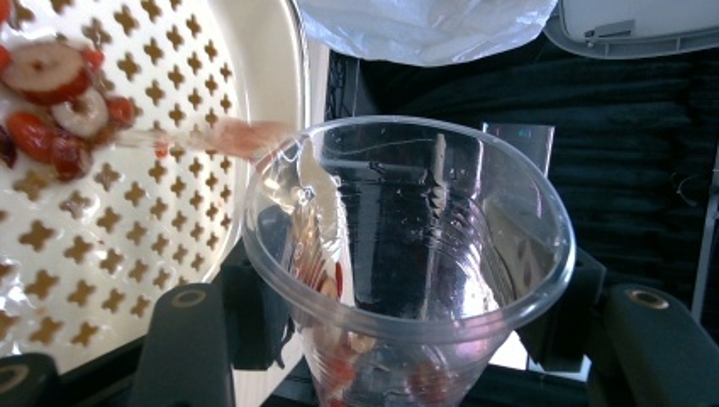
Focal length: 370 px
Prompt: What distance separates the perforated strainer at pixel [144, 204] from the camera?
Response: Roughly 4.6 inches

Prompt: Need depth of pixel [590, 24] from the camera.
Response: Roughly 11.6 inches

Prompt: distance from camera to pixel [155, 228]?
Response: Roughly 4.8 inches

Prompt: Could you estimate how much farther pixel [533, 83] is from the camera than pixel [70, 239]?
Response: Roughly 87.7 inches

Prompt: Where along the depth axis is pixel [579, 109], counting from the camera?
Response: Roughly 94.3 inches

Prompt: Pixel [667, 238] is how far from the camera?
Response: Roughly 90.6 inches

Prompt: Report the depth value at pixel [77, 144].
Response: Roughly 3.4 inches

